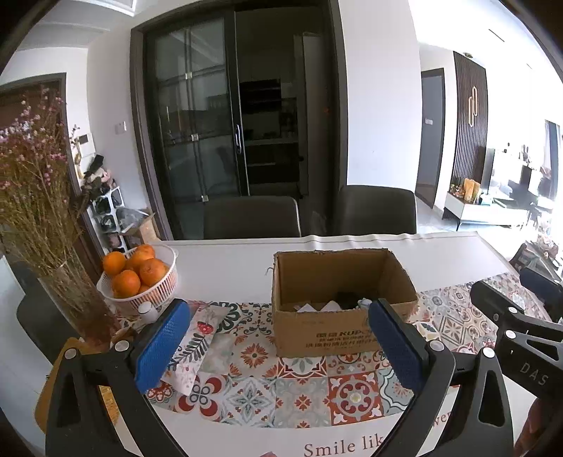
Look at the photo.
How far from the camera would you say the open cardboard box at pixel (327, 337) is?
32.2 centimeters
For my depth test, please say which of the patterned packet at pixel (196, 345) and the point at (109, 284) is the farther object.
the point at (109, 284)
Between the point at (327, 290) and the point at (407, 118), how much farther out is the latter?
71.0 centimeters
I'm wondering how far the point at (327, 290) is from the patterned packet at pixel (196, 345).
29.6 centimeters
